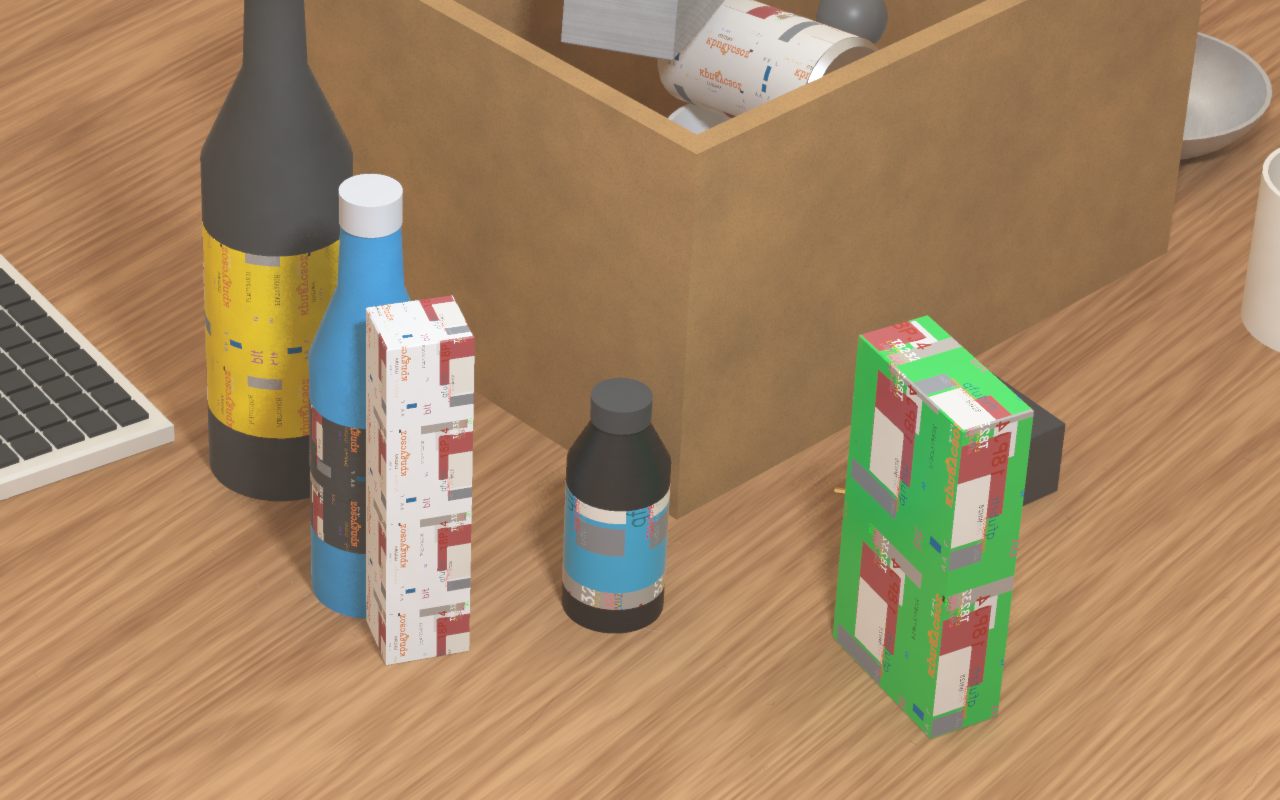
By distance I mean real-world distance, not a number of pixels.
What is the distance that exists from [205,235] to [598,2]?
10.04 inches

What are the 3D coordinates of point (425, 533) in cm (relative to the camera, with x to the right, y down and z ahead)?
(-10.3, 6.4, 182.7)

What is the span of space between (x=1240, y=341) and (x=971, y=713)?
39.1 cm

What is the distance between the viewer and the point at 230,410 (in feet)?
6.40

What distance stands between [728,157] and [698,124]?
0.29m

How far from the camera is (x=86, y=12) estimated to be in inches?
94.36

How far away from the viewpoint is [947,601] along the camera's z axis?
1.79 metres

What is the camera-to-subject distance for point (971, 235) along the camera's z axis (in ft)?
6.75

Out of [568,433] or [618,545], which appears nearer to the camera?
[618,545]

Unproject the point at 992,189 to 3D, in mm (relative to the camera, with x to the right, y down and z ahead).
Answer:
(190, -113, 2051)

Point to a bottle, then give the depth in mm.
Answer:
(616,513), 1852 mm

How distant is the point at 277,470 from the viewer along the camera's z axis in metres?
1.96

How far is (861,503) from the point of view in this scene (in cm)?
183.5

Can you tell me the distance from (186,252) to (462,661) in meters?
0.41

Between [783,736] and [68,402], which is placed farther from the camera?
[68,402]

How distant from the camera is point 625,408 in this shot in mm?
1834

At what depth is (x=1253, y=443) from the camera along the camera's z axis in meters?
2.05
